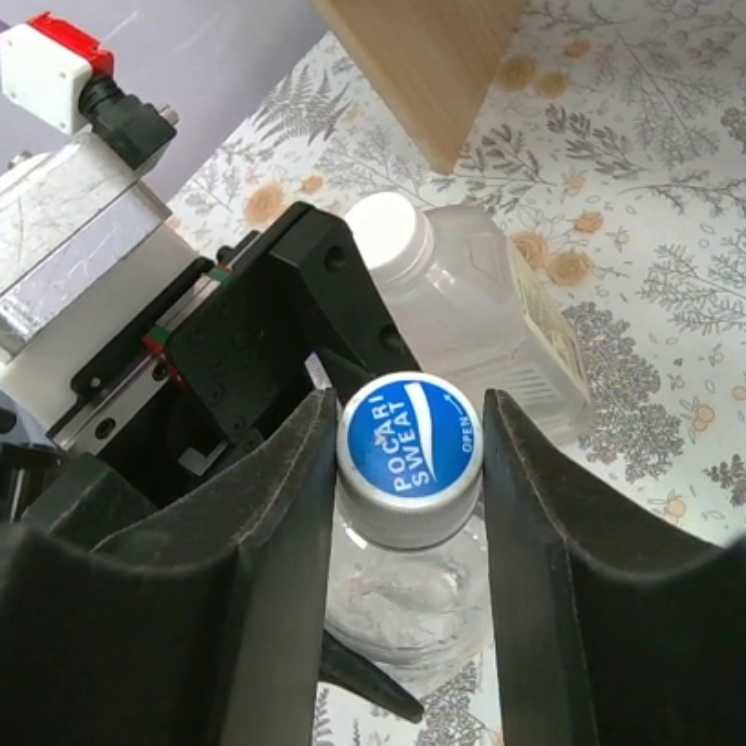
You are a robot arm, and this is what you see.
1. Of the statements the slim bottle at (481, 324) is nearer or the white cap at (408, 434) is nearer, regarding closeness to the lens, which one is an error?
the slim bottle is nearer
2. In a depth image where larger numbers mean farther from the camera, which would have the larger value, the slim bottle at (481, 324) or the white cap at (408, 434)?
the slim bottle
